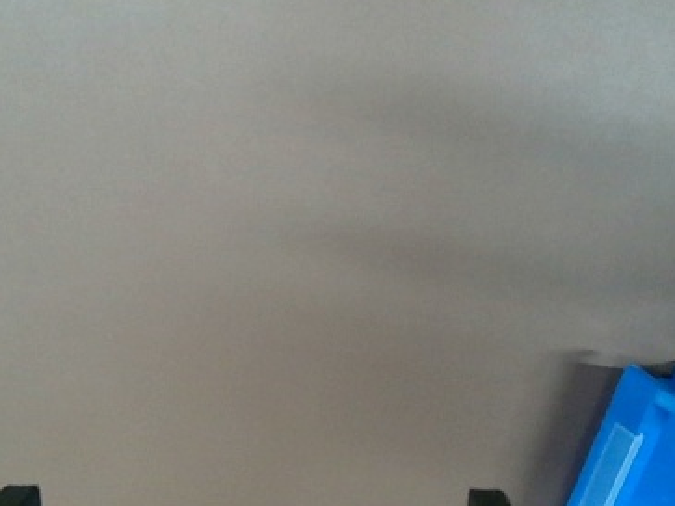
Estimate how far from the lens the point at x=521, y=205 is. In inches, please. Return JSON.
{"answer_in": 23.8}

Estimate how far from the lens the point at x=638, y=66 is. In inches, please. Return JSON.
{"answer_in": 22.7}

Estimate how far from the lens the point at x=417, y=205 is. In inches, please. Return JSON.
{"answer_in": 23.5}

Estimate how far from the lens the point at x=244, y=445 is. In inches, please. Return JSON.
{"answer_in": 25.6}

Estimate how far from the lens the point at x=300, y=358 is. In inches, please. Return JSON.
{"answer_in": 24.7}

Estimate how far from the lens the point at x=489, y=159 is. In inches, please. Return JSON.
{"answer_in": 23.2}

